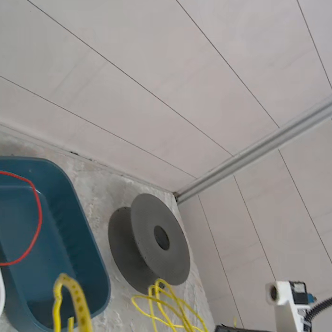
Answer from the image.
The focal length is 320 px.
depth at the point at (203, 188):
1010 mm.
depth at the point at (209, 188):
1002 mm.
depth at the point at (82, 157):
698 mm.
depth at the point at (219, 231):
951 mm.
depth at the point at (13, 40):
468 mm.
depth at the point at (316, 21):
650 mm.
